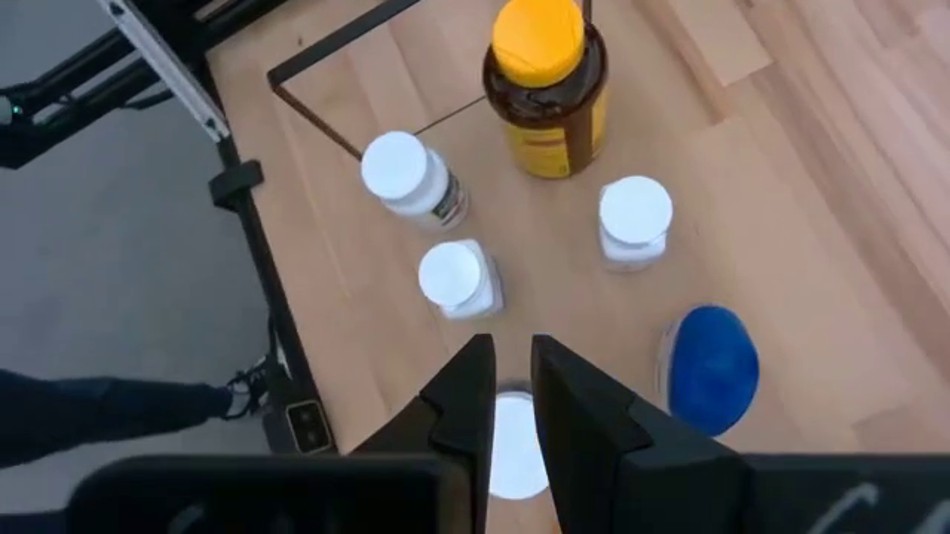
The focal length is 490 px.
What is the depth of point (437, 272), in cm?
29.5
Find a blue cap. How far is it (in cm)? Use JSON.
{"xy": [714, 358], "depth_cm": 24.8}
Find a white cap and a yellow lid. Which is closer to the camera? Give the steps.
White cap: at (634, 199), depth ≈ 27.4 cm
Yellow lid: at (539, 24), depth ≈ 24.5 cm
Comparison: 24.5 < 27.4
Closer: yellow lid
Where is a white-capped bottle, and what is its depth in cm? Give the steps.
Location: (410, 180)
Opposite edges: (388, 209), (440, 157)
Size in pixels = √((440 - 388)² + (209 - 157)²) = 74 px
Physical size ≈ 4.8 cm
Depth = focal length × physical size / size in pixels = 490 × 4.8 / 74 = 31.8 cm
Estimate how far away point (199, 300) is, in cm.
146.4
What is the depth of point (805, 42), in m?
0.39
